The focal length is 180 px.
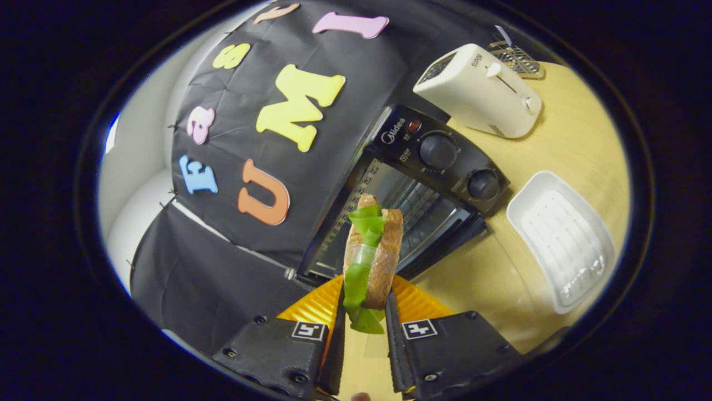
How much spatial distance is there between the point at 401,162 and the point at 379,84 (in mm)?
502

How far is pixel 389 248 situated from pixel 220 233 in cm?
106.9

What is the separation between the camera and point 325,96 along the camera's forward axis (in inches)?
19.90

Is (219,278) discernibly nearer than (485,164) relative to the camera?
No

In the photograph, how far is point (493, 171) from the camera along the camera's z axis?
0.482 feet

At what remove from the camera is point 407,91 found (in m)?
0.456

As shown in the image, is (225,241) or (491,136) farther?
(225,241)

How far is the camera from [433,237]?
238 millimetres

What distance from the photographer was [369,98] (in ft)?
1.617

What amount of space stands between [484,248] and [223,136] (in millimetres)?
1001

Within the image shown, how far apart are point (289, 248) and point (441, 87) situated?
95.3cm

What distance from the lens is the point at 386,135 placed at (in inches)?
5.57

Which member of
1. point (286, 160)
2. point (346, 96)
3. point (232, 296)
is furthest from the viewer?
point (232, 296)

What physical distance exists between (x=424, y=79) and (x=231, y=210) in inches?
39.53

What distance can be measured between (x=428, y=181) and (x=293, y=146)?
60.3 cm

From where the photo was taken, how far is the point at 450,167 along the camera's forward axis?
150mm

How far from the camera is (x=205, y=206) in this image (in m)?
0.734

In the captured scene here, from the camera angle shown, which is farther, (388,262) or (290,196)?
(290,196)

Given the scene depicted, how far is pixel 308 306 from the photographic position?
8.6 cm

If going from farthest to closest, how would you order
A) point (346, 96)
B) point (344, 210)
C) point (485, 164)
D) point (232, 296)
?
point (232, 296), point (346, 96), point (344, 210), point (485, 164)

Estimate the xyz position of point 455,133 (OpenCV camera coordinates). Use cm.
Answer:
(8.9, -7.3, 13.3)

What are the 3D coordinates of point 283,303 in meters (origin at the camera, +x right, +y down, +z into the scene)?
(-0.449, 0.679, 0.851)

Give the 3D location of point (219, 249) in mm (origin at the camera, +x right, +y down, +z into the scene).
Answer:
(-773, 287, 742)
